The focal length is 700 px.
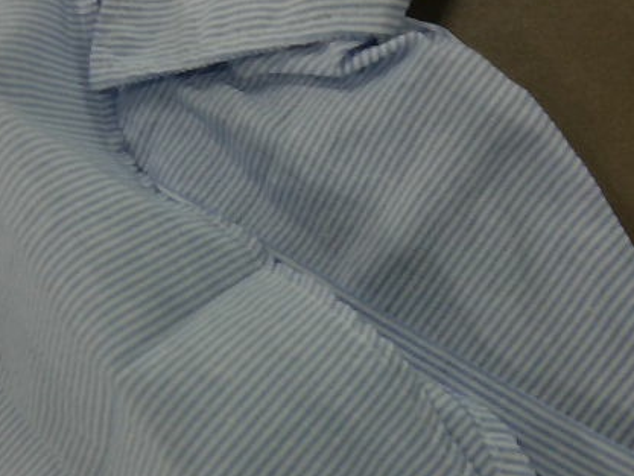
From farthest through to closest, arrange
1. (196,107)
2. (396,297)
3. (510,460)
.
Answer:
(196,107) → (396,297) → (510,460)

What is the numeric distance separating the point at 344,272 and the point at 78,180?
0.253ft

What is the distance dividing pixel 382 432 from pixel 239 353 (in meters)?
0.039

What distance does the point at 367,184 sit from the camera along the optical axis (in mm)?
193

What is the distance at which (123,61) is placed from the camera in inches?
8.60

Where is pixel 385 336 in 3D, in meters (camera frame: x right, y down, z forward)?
(0.018, 0.026, 0.187)

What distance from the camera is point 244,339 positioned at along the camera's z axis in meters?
0.173

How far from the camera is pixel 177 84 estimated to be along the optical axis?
8.49 inches

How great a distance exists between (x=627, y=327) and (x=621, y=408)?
0.020 meters

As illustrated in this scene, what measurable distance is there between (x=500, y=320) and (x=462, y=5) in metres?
0.086

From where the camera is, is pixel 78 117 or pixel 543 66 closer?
pixel 543 66

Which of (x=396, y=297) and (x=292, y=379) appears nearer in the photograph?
(x=292, y=379)

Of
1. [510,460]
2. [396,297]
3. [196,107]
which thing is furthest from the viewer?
[196,107]

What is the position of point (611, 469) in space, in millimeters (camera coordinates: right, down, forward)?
(70, 55, 165)

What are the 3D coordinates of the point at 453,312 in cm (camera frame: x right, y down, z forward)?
(3.6, 2.0, 18.4)

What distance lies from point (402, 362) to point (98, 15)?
14.4cm

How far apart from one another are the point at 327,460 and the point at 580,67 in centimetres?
11.6

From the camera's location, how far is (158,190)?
8.52 inches

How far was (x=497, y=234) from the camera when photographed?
181 mm

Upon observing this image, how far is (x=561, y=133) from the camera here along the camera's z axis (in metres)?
0.180

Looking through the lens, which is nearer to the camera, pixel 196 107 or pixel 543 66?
pixel 543 66

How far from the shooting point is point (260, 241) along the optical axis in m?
0.206

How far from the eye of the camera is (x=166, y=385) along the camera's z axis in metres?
0.171
